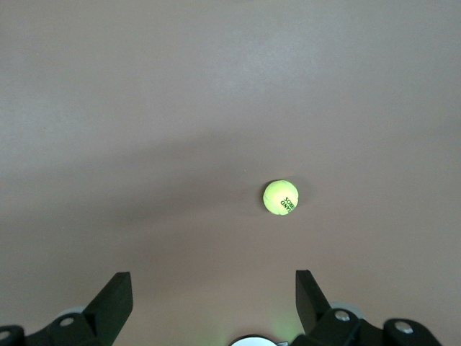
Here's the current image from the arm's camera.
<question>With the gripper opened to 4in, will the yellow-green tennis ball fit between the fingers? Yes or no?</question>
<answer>yes</answer>
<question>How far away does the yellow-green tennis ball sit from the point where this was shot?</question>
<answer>20.9in</answer>
